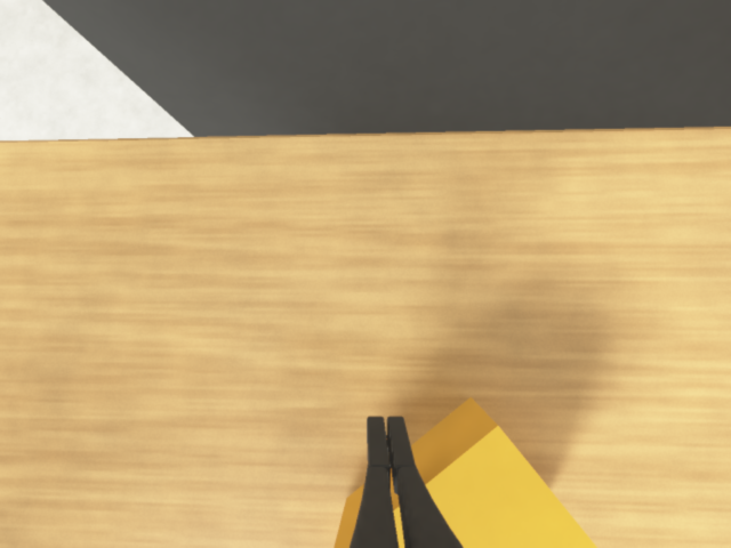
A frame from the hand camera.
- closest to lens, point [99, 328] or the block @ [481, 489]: The block @ [481, 489].
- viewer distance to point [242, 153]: 22 cm.
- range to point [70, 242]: 22 cm.
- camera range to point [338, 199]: 22 cm.
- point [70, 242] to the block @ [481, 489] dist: 22 cm.
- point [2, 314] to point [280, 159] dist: 16 cm.
